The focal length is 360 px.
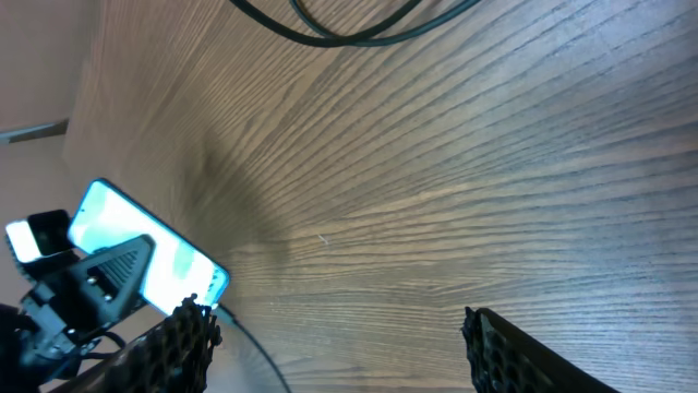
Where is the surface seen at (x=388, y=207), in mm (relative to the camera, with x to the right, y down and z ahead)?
(34, 10, 278)

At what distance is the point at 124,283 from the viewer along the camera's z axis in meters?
0.31

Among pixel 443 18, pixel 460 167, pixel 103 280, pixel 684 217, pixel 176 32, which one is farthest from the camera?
pixel 176 32

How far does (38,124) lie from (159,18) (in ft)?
2.13

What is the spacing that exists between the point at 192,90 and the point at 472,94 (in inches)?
12.60

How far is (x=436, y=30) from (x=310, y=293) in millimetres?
293

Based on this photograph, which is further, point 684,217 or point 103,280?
point 103,280

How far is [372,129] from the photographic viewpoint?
0.857 feet

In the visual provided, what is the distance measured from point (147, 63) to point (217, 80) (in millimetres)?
154

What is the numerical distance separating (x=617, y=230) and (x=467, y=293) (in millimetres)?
106

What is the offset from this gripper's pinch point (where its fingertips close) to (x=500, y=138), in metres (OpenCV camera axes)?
(0.090, -0.068, 0.110)

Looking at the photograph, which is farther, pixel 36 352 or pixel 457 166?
pixel 36 352

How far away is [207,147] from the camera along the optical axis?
424 mm

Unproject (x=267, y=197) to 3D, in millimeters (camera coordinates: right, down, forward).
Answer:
(-83, 2, 378)

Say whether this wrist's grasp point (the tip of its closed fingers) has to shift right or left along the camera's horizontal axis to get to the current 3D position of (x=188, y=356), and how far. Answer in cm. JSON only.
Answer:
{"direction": "left", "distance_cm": 3.4}

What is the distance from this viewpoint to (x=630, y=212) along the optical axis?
177 mm

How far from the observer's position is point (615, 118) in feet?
0.55

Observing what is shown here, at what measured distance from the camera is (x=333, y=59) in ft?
0.85

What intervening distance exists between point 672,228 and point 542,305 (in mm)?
84

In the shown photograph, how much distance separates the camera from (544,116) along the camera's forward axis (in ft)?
0.61

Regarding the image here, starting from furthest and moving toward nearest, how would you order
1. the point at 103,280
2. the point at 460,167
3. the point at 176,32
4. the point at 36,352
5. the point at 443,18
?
the point at 176,32 > the point at 36,352 > the point at 103,280 > the point at 460,167 > the point at 443,18

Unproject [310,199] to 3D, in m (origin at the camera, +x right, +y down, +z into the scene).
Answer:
(-0.033, 0.004, 0.334)

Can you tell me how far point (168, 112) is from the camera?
0.46 m

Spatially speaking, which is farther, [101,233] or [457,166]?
[101,233]

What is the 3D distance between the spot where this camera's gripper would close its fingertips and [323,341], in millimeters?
345

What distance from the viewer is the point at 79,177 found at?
894 mm

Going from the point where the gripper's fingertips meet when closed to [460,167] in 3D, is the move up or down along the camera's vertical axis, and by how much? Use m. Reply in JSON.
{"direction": "up", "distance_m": 0.052}
